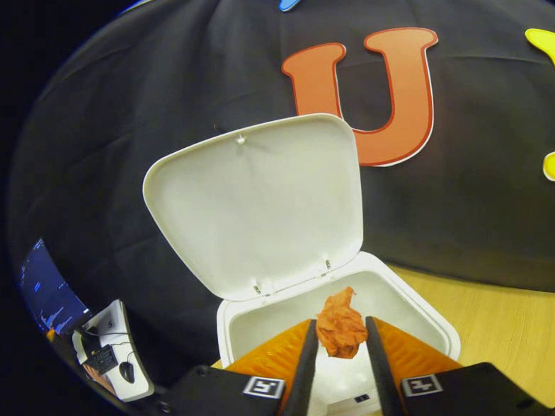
1. What distance separates the spot at pixel (272, 236) from the spot at pixel (340, 136)? Measure in metres. Roughly is fine.
0.14 meters
2. Give a pixel on the open bin, and its distance along the optical axis in metres.
(284, 315), 0.26 meters
3. What's the length of the vector from the crumpled paper near (340, 327) to the spot at pixel (213, 126)? Measure in metres. Roughly is fine.
0.67 meters
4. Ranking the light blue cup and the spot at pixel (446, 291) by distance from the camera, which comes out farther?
can't see any light blue cup
